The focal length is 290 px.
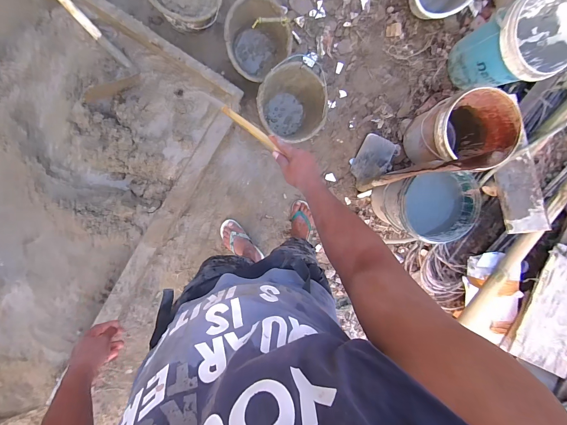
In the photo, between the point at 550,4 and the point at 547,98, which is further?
the point at 547,98

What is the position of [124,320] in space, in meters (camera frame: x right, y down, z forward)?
(-0.744, 0.503, 1.355)

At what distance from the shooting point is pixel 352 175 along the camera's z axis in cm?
138.3

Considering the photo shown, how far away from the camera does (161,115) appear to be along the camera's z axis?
119.6 cm

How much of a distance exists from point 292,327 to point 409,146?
1.24 meters

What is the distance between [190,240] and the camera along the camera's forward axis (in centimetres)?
134.1

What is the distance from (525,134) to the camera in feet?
4.15

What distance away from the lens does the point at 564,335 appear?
1283 millimetres

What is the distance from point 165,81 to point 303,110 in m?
0.60

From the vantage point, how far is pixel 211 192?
131.7cm

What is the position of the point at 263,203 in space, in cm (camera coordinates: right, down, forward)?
(-9.4, -4.3, 136.6)

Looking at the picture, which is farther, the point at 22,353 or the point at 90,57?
the point at 22,353

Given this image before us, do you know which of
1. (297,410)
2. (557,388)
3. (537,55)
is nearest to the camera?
(297,410)

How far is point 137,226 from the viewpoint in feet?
4.04

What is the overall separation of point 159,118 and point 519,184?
61.46 inches

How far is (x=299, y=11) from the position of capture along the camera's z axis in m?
1.29

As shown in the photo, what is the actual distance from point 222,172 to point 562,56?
1.46 metres

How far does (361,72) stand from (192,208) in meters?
1.01

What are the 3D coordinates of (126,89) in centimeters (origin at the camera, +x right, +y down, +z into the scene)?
(-67.0, -52.8, 122.2)

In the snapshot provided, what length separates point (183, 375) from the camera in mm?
302

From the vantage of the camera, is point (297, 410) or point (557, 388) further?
point (557, 388)

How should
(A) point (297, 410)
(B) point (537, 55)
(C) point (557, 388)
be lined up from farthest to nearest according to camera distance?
(C) point (557, 388)
(B) point (537, 55)
(A) point (297, 410)

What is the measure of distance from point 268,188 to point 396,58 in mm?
863
